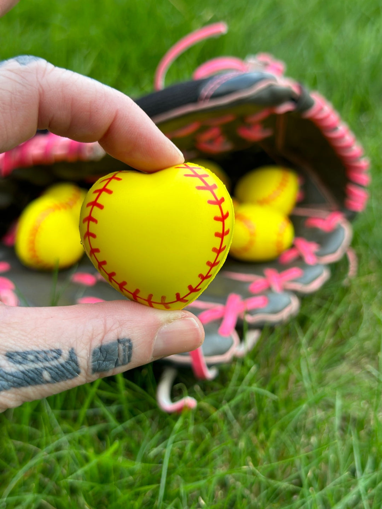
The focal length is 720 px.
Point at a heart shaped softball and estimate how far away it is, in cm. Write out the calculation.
Pixel: (159, 233)
Edges: (81, 234), (232, 230)
Span in pixels = √((232 − 81)² + (234 − 230)²) = 151 px
Actual span ≈ 4.4 cm
Depth = focal length × actual span / span in pixels = 720 × 4.4 / 151 = 21.0 cm
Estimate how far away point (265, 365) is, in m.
0.305
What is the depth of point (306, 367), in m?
0.298
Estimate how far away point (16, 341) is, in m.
0.202
